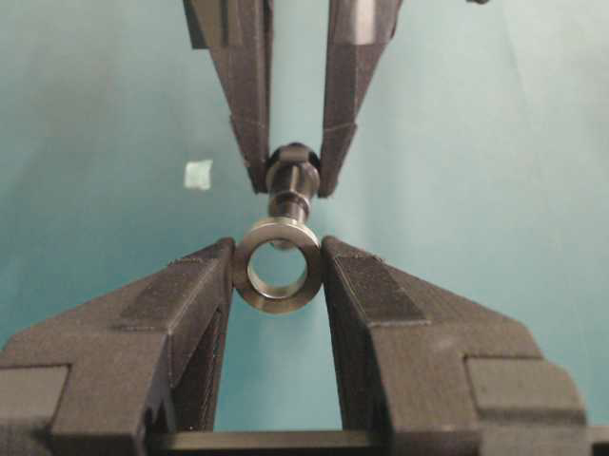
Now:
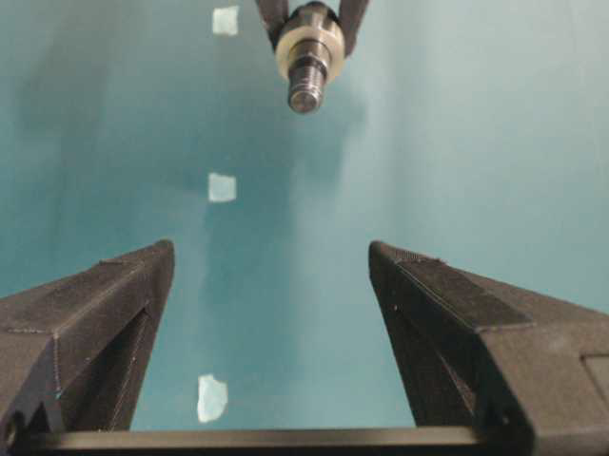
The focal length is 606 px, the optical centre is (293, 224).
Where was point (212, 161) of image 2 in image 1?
hidden
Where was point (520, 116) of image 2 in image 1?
[498, 249]
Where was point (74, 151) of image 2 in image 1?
[32, 276]
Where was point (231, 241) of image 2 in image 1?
hidden
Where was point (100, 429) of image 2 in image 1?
on the gripper
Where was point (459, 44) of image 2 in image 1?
[435, 175]
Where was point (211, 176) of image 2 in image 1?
hidden
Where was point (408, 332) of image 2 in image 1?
on the gripper
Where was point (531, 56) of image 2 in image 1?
[506, 189]
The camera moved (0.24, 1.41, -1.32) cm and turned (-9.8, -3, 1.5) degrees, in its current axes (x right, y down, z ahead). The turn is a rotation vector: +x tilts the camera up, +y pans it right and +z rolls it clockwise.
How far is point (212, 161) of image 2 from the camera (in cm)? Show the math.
Match in image 1: hidden, so can't triangulate
Depth ≈ 29.1 cm
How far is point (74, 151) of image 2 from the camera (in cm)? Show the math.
Match in image 1: (32, 276)
Lens distortion: small
Without the rotation = (32, 276) rotated by (9.8, 3, -1.5) degrees = (69, 178)
Disparity in y = 178 - 151 = 27 px
Pixels from centre = 178 - 224 = -46 px
Depth = (focal length × move down - pixels from centre × move ahead) / disparity = (606 × 1.41 - (-46) × (-1.32)) / 27 = (854.46 - 60.72) / 27 = 793.74 / 27 = 29.4 cm
